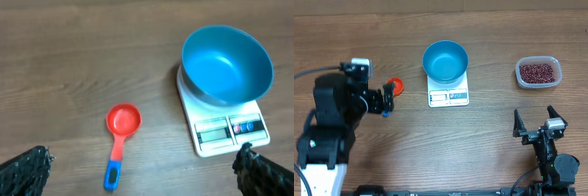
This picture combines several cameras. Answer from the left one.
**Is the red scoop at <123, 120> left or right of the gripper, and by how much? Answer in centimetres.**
4.3 centimetres left.

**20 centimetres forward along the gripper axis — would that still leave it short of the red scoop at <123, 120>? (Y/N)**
Y.

